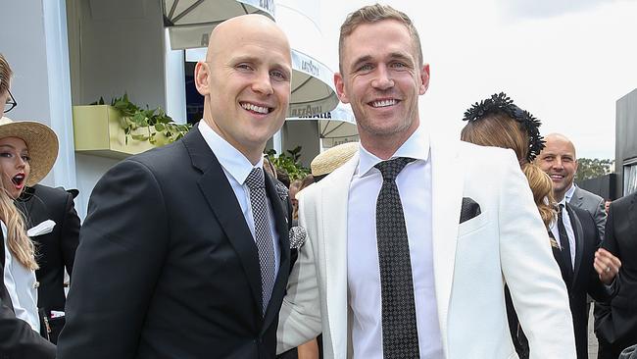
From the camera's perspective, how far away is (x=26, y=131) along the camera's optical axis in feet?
9.40

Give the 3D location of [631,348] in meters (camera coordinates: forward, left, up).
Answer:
(1.97, -1.18, -0.64)

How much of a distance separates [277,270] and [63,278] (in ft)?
6.73

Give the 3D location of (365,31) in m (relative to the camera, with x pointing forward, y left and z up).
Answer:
(1.95, -0.17, 0.55)

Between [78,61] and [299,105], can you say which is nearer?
[78,61]

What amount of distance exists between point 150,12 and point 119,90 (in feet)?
3.69

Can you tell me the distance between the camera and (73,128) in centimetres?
504

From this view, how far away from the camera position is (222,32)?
167cm

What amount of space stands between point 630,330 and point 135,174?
2.78m

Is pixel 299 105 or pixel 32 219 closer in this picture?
pixel 32 219

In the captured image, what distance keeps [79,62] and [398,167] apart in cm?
605

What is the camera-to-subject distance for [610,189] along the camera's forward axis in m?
11.6

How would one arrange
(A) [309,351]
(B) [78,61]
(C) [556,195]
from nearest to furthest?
(A) [309,351], (C) [556,195], (B) [78,61]

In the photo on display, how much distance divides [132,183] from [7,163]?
185cm

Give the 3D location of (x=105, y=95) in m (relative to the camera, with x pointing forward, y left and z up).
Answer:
(6.88, 2.81, 1.11)

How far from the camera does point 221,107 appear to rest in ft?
5.37

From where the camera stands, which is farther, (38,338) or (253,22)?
(38,338)

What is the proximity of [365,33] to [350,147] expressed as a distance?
58.7 inches

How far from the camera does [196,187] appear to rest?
1492 mm

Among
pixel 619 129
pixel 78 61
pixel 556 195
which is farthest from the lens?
pixel 619 129

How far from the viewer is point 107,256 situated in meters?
1.32

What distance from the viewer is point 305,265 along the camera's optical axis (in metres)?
2.05

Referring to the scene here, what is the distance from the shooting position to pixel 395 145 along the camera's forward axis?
199 centimetres
